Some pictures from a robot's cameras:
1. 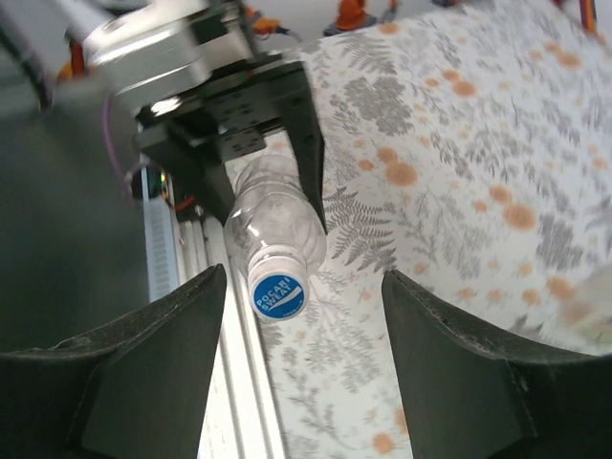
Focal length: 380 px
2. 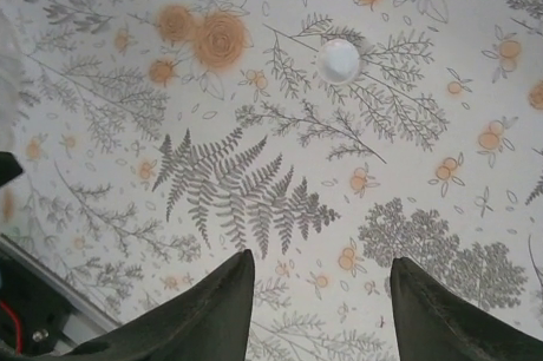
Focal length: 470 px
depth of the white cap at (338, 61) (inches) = 13.2
